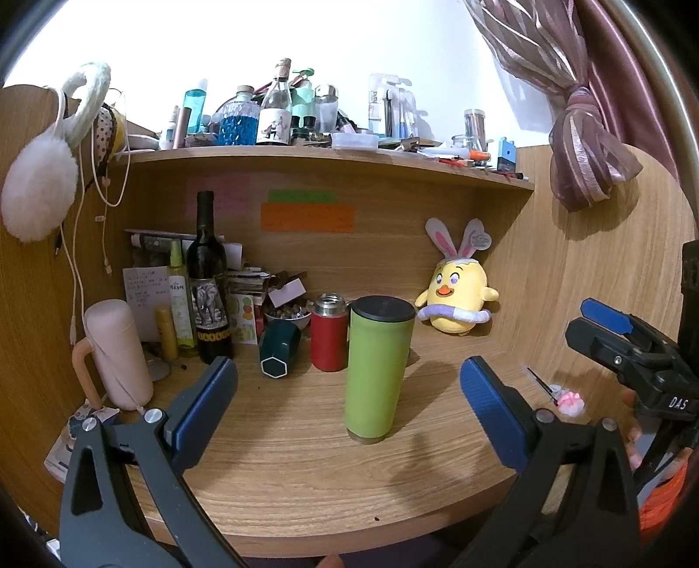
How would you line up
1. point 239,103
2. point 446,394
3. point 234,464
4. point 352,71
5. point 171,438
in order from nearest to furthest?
point 171,438 < point 234,464 < point 239,103 < point 446,394 < point 352,71

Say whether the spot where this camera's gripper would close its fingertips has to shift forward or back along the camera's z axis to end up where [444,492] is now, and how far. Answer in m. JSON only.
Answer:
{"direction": "forward", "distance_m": 0.086}

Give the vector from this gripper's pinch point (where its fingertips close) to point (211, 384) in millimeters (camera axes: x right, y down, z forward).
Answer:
(-50, 2, -48)

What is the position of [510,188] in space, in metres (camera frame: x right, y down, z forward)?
(0.348, -0.203, 0.475)

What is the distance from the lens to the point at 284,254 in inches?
23.33

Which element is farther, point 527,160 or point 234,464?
point 527,160

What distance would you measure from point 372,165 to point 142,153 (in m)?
0.365

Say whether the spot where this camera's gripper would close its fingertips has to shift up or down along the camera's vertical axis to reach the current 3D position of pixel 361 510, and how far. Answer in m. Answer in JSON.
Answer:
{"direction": "down", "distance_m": 0.198}

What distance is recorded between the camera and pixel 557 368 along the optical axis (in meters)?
0.374

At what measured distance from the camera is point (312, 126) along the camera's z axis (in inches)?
16.10

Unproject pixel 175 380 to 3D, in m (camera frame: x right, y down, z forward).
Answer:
(-0.293, 0.165, 0.361)

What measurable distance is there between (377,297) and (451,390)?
0.247 metres

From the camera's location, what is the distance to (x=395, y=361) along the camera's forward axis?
0.847 ft

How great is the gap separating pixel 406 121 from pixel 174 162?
0.480 metres

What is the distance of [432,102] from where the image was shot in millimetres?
561

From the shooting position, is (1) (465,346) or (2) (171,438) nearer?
(2) (171,438)

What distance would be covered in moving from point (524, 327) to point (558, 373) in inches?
5.36

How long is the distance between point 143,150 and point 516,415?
0.483 metres

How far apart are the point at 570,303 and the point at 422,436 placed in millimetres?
348

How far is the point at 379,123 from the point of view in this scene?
50.5 centimetres

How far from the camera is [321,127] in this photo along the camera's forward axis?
42.2 centimetres

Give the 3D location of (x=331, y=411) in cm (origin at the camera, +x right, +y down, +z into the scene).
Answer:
(-2.5, 18.5, 35.2)

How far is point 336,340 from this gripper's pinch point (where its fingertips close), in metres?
0.303

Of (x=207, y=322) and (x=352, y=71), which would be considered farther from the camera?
(x=352, y=71)

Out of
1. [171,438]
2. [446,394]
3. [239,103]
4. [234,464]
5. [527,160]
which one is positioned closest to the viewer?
[171,438]

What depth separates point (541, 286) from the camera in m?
0.433

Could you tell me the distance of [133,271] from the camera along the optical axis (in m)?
0.363
